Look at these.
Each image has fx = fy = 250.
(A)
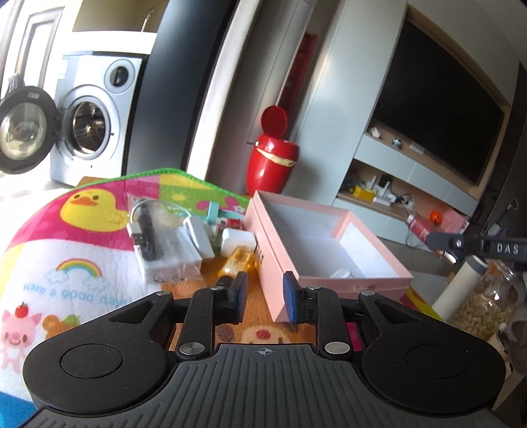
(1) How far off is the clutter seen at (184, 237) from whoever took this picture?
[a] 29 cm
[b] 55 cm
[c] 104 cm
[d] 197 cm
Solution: [a] 29 cm
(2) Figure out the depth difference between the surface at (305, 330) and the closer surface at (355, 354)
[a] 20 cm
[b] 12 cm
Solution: [a] 20 cm
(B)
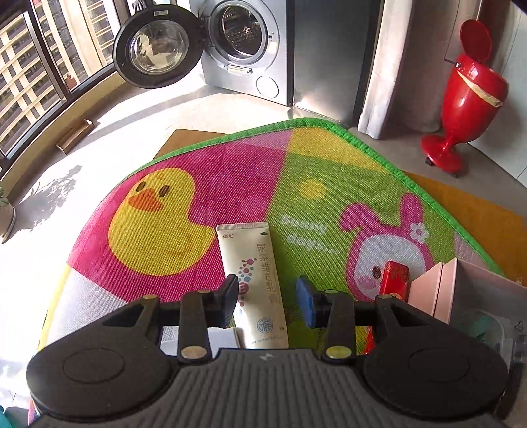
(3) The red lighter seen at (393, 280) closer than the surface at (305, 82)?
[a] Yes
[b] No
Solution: [a] Yes
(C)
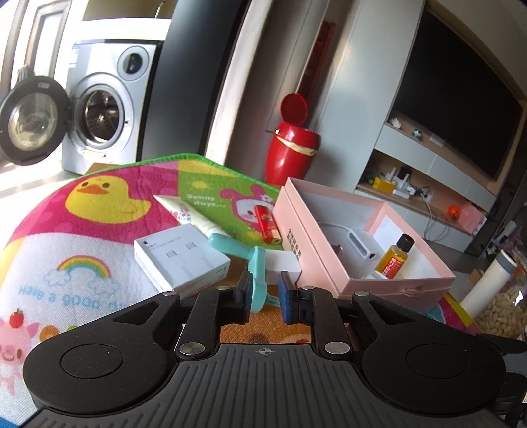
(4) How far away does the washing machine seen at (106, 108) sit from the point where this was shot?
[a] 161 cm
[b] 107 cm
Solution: [b] 107 cm
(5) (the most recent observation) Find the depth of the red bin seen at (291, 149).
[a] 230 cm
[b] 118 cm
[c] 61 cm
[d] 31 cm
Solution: [b] 118 cm
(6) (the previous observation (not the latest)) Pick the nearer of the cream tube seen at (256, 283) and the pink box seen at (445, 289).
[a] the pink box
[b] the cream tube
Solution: [a] the pink box
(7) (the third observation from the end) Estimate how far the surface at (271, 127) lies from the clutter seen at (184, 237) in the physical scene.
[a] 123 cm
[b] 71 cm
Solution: [a] 123 cm
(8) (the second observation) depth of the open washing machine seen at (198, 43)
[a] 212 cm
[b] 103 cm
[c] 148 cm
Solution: [b] 103 cm
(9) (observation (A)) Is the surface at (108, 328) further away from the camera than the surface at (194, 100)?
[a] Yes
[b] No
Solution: [b] No
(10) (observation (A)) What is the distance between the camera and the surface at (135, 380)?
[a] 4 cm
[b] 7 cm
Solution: [a] 4 cm
